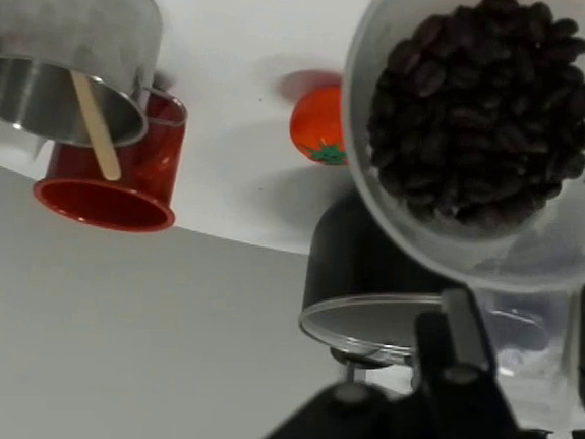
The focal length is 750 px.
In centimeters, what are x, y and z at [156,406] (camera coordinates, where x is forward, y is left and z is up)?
(95.9, 16.9, -23.7)

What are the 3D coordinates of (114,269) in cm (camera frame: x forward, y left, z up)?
(93.5, 21.2, -6.1)

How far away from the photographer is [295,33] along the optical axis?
16.69 inches

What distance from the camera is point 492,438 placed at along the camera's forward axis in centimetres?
10.0

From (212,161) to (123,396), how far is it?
0.436 meters

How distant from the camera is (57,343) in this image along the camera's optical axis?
2.851 feet

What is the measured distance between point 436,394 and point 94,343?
0.837 metres

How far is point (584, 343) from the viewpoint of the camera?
0.144 metres

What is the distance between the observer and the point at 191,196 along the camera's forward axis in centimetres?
69.2

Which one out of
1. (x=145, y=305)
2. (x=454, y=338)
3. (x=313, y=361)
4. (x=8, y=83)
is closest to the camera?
(x=454, y=338)

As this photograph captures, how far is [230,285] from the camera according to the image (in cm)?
107.2

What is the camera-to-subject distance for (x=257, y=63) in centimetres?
45.8

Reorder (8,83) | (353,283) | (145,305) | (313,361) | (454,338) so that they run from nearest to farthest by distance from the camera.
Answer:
(454,338) → (8,83) → (353,283) → (145,305) → (313,361)

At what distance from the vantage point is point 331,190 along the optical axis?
0.624 meters

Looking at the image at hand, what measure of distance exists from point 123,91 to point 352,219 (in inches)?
10.13

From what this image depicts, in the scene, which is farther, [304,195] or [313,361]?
[313,361]

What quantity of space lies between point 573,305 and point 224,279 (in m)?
0.914

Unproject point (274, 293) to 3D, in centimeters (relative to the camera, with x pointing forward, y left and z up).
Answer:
(113.7, 2.6, -11.3)

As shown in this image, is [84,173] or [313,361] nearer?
[84,173]

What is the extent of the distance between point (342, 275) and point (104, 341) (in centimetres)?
42.9

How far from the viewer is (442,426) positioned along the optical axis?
0.107 metres

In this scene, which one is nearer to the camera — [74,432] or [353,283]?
[353,283]

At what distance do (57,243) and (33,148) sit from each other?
16.27 inches
